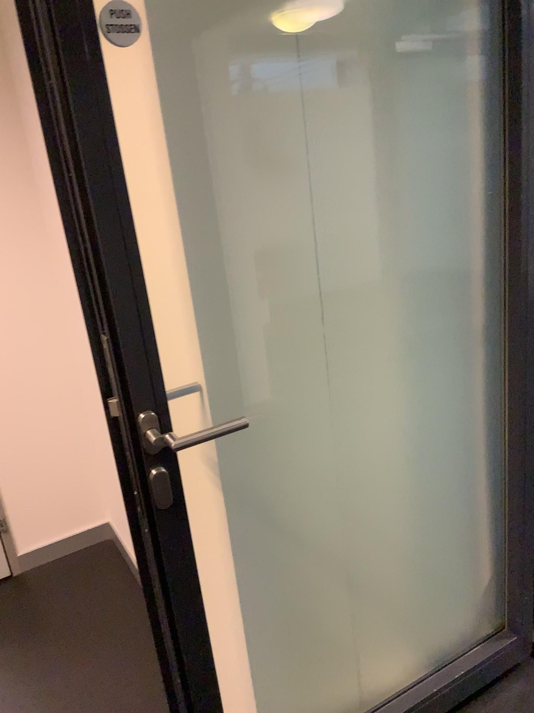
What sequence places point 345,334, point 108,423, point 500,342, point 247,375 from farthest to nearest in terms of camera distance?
point 500,342
point 345,334
point 247,375
point 108,423

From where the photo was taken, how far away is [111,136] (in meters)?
0.83

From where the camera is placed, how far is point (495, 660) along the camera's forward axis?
5.25ft

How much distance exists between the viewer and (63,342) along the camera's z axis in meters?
2.34

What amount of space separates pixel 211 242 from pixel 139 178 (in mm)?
180

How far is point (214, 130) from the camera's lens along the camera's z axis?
40.7 inches

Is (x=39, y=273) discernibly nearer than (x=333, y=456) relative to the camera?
No

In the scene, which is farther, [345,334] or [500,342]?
[500,342]

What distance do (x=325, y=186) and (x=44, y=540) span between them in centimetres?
202

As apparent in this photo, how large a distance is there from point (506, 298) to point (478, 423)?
0.34 metres

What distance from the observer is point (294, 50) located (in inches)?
42.4

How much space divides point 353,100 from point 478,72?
0.32 meters

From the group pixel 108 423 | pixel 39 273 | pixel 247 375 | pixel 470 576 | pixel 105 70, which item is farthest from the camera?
pixel 39 273

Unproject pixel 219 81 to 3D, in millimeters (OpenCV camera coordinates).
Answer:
(-79, -462, 1020)

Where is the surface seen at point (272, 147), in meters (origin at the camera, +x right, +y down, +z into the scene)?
(0.01, -0.37, 1.10)

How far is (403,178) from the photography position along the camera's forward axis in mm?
1260

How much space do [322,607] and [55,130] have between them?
1.15 m

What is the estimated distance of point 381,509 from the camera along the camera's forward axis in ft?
4.68

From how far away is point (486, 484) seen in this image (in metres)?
1.60

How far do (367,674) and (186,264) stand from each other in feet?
3.78

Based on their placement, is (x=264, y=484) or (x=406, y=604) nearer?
(x=264, y=484)

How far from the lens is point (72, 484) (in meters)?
2.50

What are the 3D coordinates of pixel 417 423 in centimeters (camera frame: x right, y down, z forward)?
(37, 18, 143)
